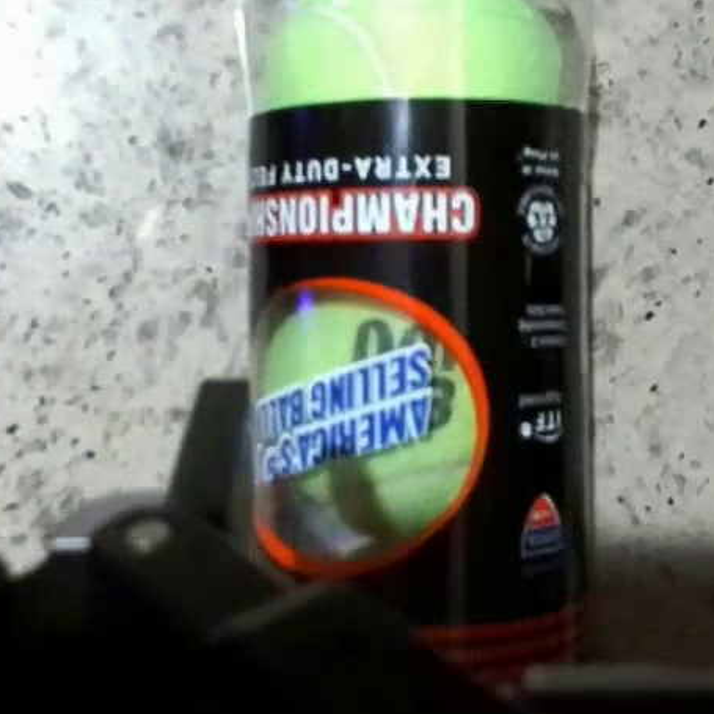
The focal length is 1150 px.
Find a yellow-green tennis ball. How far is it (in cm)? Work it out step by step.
Position in the image: (413, 24)
Edge pixels: (272, 28), (548, 22)
Apparent span = sqrt((548 - 272)**2 + (28 - 22)**2) = 276 px
Physical span ~ 5.4 cm
Distance from the camera = focal length * physical span / apparent span = 1150 * 5.4 / 276 = 22.5 cm
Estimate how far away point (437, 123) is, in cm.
21.4
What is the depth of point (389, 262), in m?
0.21
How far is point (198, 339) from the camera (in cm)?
28.7
